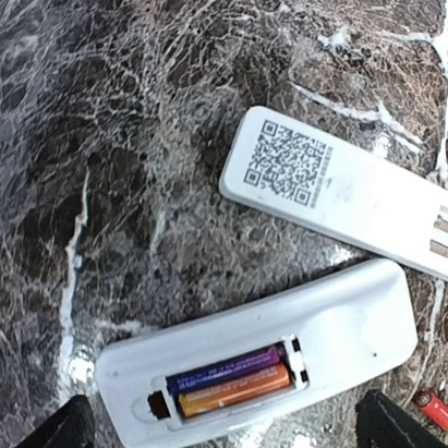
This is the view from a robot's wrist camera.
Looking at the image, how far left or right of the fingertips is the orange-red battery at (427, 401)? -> Best guess: 10.0 cm right.
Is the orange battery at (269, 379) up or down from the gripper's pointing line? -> Move down.
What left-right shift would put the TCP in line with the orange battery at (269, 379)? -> Just about 1.7 cm right.
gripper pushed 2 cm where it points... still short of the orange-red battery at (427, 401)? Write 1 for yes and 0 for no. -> 1
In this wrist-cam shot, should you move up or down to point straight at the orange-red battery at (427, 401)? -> In the picture, down.
